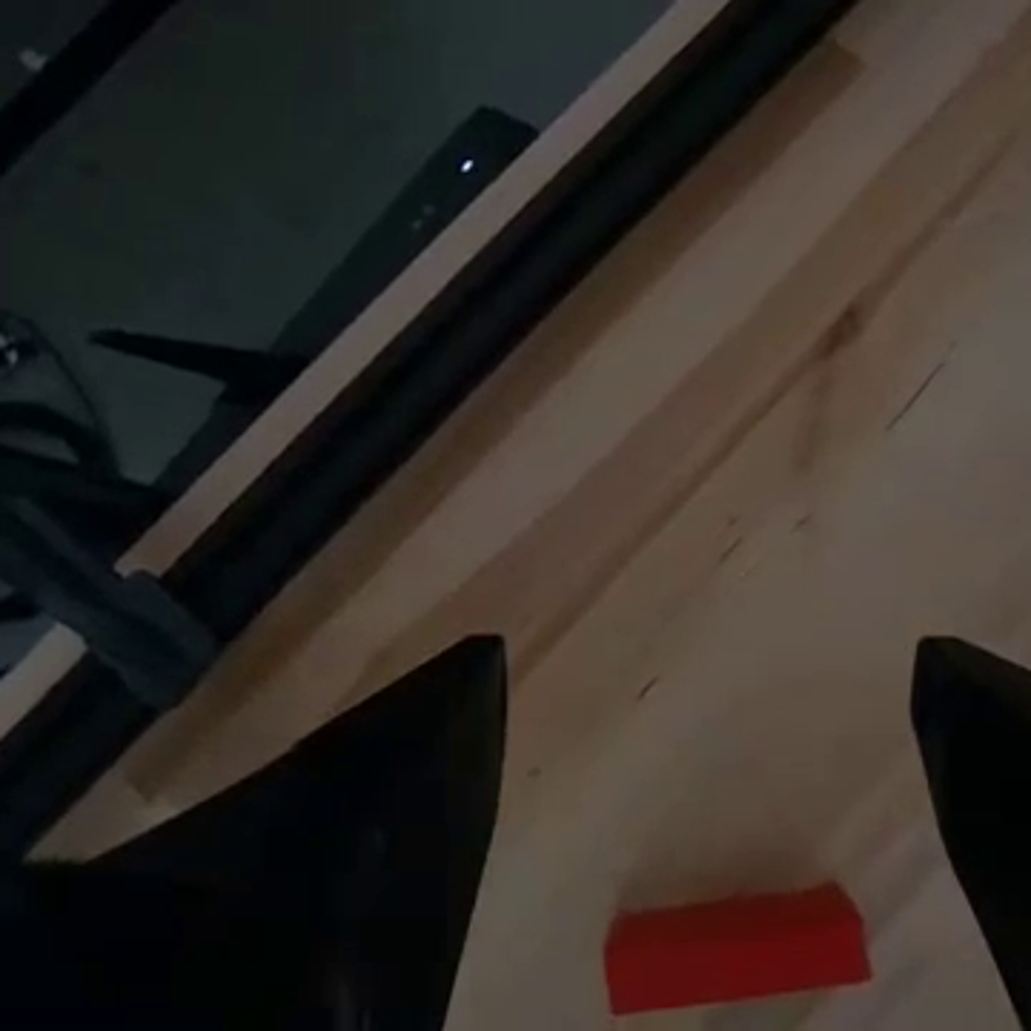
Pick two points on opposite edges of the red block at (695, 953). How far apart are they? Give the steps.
Actual size ≈ 6.2 cm
Edge pixels: (604, 965), (866, 932)
Size in the image = √((866 - 604)² + (965 - 932)²) = 264 px
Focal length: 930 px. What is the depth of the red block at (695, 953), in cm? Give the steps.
Distance from the camera = focal length × actual size / size in the image = 930 × 6.2 / 264 = 21.8 cm
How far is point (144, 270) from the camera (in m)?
1.167
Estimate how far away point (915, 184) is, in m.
0.267
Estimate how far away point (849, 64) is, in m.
0.274
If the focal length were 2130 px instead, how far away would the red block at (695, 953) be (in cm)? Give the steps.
Distance from the camera = focal length × actual size / size in the image = 2130 × 6.2 / 264 = 50.0 cm
